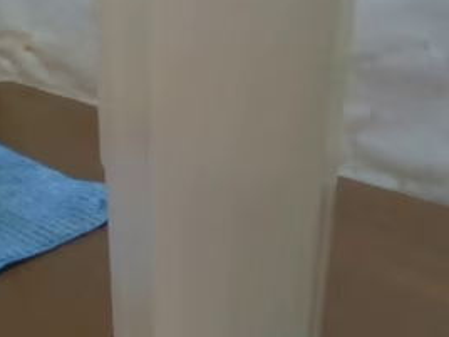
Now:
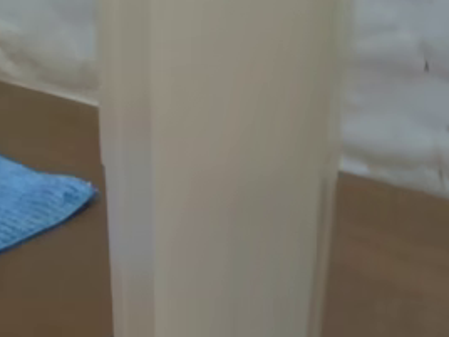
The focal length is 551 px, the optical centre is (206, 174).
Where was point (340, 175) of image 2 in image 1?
[368, 188]
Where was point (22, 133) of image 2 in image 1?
[58, 140]
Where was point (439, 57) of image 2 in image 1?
out of view
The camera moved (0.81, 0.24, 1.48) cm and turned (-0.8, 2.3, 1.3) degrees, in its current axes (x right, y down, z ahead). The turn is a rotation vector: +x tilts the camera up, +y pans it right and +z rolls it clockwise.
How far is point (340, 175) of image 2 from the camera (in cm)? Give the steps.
Same point in image 1: (368, 188)
Lens distortion: small
Corrected for the turn = (368, 188) rotated by (0.8, -2.3, -1.3) degrees = (344, 177)
Disparity in x = 344 − 340 = 4 px, too small to triangulate
Estimated depth ≈ 52.8 cm
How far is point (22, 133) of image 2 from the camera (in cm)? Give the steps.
Same point in image 1: (58, 140)
Lens distortion: small
Corrected for the turn = (58, 140) rotated by (0.8, -2.3, -1.3) degrees = (33, 135)
Disparity in x = 33 − 22 = 11 px
Pixels from centre = 33 − 206 = -173 px
Depth = (focal length × move right − pixels from centre × move ahead) / disparity = (551 × 0.81 − (-173) × 1.48) / 11 = (446.31 − (-256.04)) / 11 = 702.35 / 11 = 63.9 cm
